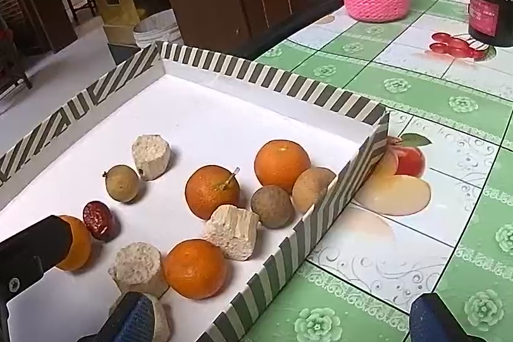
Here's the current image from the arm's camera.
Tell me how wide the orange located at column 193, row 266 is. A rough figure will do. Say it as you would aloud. Three centimetres.
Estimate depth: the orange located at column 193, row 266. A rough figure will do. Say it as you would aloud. Eighteen centimetres.
